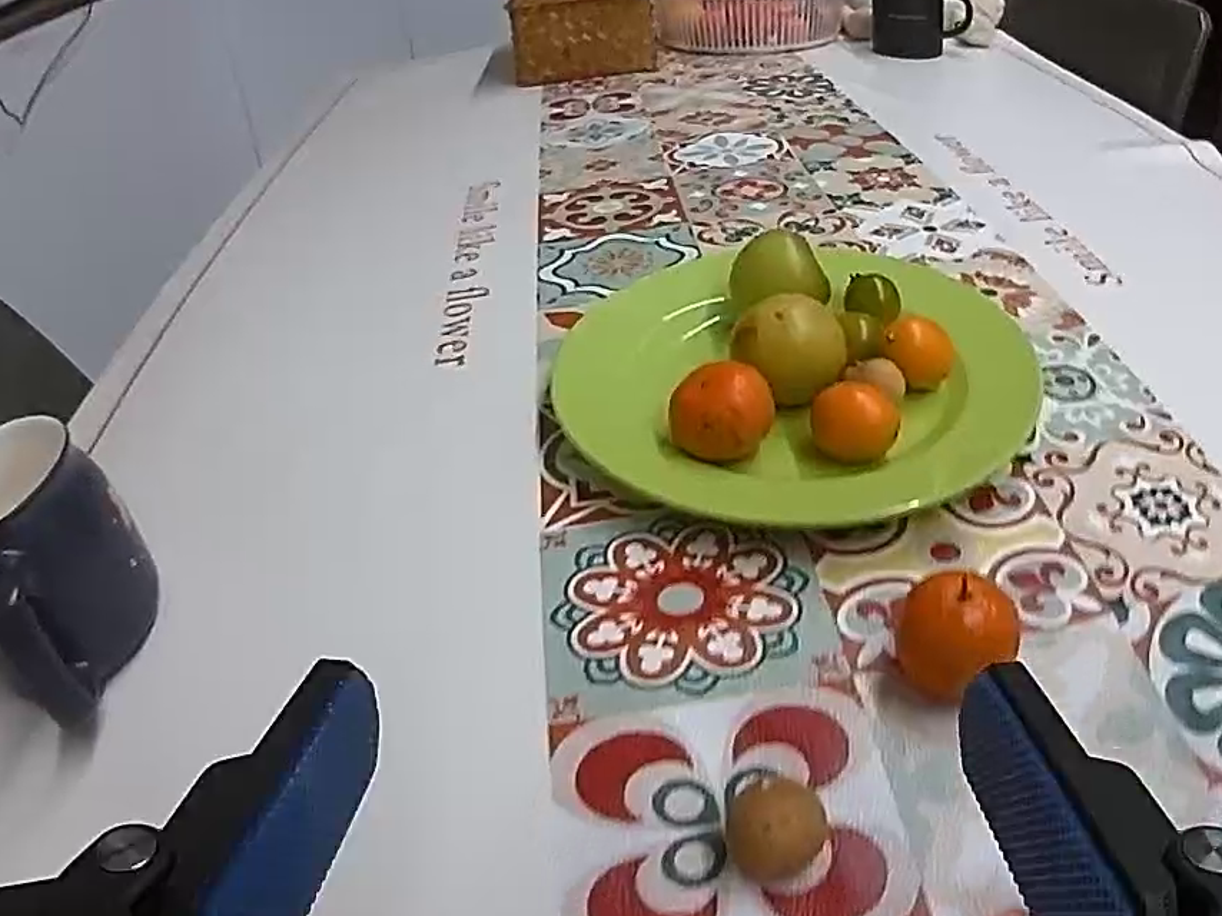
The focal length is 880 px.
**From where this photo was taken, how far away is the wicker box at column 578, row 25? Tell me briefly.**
87.8 cm.

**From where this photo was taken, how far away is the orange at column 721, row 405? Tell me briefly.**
33.9 cm.

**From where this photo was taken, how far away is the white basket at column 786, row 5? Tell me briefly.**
91.1 cm.

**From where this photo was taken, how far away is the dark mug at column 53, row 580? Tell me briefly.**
25.7 cm.

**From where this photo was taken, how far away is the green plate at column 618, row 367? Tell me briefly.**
40.5 cm.

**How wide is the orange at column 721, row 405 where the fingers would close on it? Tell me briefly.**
Something like 4.1 cm.

